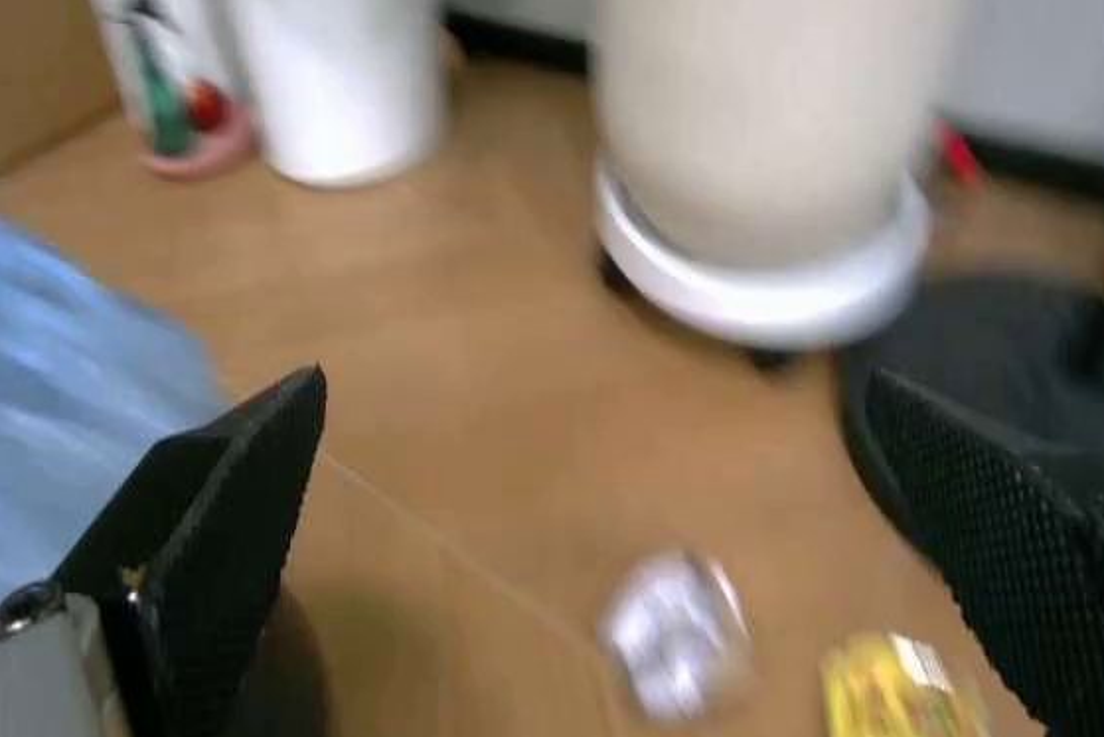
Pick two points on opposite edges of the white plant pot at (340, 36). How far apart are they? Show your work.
Actual size ≈ 32.5 cm
Edge pixels: (240, 44), (437, 30)
Size in pixels = √((437 − 240)² + (44 − 30)²) = 197 px
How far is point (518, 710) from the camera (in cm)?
56.2
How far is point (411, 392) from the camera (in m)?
0.811
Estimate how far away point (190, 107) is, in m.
1.241
